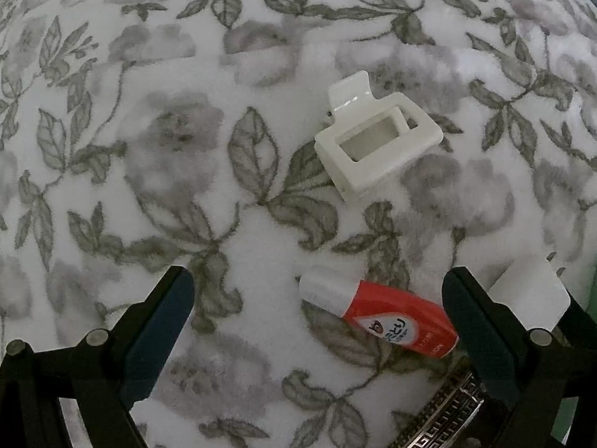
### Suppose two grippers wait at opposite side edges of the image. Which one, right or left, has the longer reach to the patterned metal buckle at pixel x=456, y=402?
left

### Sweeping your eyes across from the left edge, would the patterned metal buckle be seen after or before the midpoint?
after

